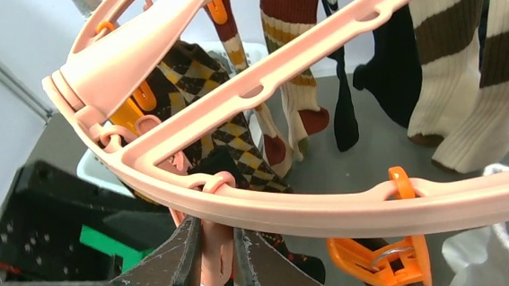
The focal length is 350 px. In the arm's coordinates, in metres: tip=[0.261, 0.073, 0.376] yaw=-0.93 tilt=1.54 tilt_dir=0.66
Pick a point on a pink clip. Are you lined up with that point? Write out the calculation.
Pink clip: pixel (219, 265)
Where the gripper would land if lowered straight down: (219, 217)
Offset right in the picture ≈ -0.001 m
Offset up in the picture ≈ -0.019 m
Picture right, in the arm's axes = (cos(yaw), sin(yaw)) = (cos(-0.93), sin(-0.93)) = (0.598, -0.802)
Picture up, in the arm's axes = (-sin(yaw), cos(yaw)) = (0.802, 0.598)
Move = offset right × picture right + offset up × picture up = -0.001 × (0.598, -0.802) + (-0.019) × (0.802, 0.598) = (-0.016, -0.011) m
Target = tip + move = (0.261, 0.073) + (-0.016, -0.011) = (0.245, 0.062) m
Length of the move = √((-0.016)² + (-0.011)²) = 0.019 m
Lined up (within 0.02 m)? 0.019 < 0.02, so yes
